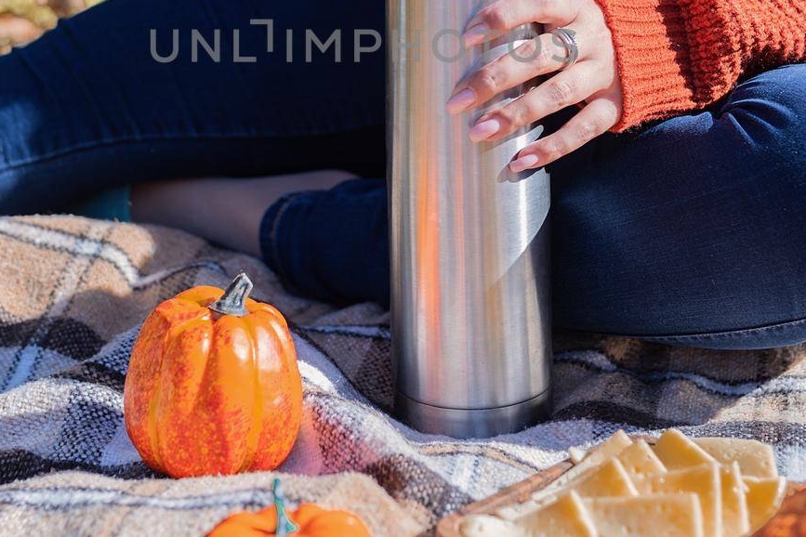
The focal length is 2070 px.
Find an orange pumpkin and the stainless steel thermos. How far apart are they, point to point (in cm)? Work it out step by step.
Orange pumpkin: at (214, 385), depth ≈ 105.9 cm
Stainless steel thermos: at (456, 175), depth ≈ 108.3 cm
Difference in the image plane ≈ 16.4 cm
Depth difference = 108.3 − 105.9 = 2.4 cm
Straight-line distance = √(difference in the image plane² + depth difference²) = √(16.4² + 2.4²) = 16.6 cm
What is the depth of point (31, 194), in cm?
135.7
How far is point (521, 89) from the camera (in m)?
1.071
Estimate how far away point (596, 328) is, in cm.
122.1
